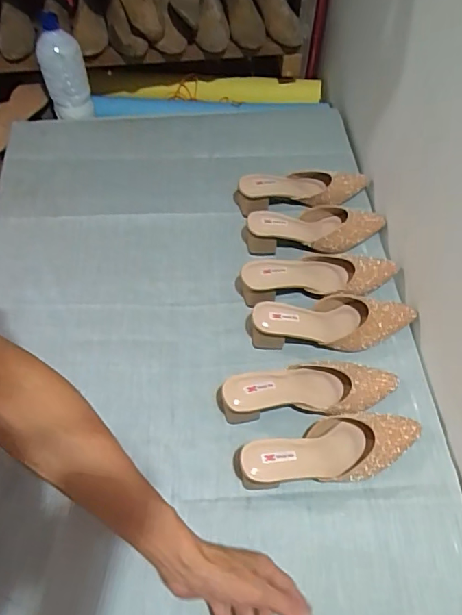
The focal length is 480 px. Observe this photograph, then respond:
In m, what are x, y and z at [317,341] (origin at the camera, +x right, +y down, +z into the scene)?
(0.131, 0.052, 0.740)

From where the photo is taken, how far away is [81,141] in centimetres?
107.0

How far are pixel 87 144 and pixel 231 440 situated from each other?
28.99 inches

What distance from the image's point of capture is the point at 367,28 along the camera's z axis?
1.04 metres

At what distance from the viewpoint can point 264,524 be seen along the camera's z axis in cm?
63.1

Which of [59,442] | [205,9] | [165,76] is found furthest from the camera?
[165,76]

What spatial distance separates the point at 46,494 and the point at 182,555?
262 millimetres

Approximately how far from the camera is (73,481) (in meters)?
0.44

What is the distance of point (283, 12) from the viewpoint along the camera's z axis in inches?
50.08

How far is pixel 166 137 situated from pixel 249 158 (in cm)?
18.7

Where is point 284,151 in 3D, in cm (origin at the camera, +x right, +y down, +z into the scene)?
(11.7, -34.0, 105.2)

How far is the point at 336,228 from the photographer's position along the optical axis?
2.851ft

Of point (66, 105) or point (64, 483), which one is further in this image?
point (66, 105)

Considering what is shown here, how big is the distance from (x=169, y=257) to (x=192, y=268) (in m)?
0.05

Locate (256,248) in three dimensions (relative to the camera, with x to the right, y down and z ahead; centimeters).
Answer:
(4.6, -10.6, 86.8)

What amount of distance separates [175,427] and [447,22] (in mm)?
893

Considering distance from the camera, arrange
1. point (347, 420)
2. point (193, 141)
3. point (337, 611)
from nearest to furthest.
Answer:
point (337, 611) < point (347, 420) < point (193, 141)

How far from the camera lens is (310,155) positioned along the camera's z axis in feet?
3.42

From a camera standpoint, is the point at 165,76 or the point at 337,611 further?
the point at 165,76

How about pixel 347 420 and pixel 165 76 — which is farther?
pixel 165 76

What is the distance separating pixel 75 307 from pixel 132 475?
0.43m

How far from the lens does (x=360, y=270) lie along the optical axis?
0.83 metres

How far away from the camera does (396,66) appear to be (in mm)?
1123
